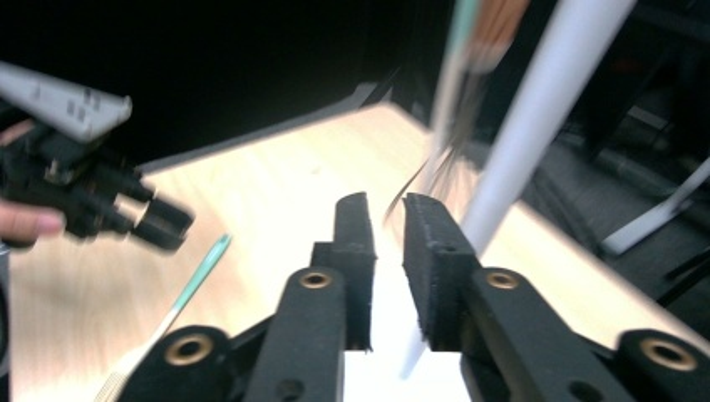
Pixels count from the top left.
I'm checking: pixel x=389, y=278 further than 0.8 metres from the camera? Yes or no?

no

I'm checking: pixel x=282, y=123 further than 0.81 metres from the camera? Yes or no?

yes

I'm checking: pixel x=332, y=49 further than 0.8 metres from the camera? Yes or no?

yes

